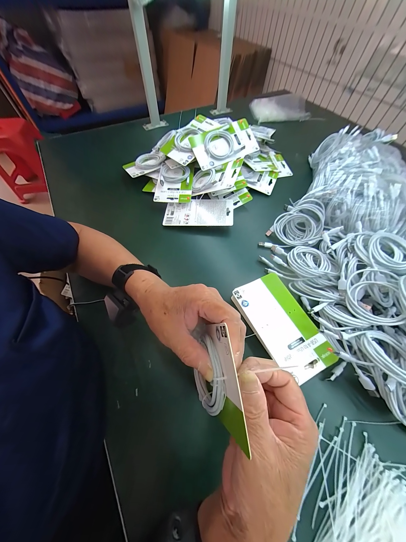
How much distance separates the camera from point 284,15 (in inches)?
34.31

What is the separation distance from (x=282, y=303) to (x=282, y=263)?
92 millimetres

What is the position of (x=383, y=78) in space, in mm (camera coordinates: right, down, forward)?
(795, -848, 809)

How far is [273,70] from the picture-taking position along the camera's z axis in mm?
1262

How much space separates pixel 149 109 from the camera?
0.793 m

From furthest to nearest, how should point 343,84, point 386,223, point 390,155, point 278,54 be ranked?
point 278,54
point 343,84
point 390,155
point 386,223

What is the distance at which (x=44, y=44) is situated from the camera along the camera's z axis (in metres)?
1.397

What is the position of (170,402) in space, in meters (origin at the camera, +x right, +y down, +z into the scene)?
(-0.053, 0.214, 0.299)

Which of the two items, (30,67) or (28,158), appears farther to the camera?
(30,67)

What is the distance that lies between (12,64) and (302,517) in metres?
2.676

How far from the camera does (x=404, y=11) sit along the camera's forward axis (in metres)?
0.663

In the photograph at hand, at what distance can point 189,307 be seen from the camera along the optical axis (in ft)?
0.634

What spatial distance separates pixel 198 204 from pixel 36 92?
7.049 feet

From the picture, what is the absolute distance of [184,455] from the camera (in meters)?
0.263

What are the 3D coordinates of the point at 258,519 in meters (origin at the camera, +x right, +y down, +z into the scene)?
(0.042, 0.187, 0.138)

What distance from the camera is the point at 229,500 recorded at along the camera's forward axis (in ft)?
0.543

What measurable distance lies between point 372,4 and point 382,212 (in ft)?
3.344

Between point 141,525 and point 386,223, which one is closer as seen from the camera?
point 141,525

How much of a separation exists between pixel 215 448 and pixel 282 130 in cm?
103.7

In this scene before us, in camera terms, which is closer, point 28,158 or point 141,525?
point 141,525

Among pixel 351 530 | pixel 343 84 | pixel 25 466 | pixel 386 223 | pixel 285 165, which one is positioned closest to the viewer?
pixel 25 466

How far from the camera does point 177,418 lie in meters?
0.289

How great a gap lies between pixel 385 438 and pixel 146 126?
3.568 ft
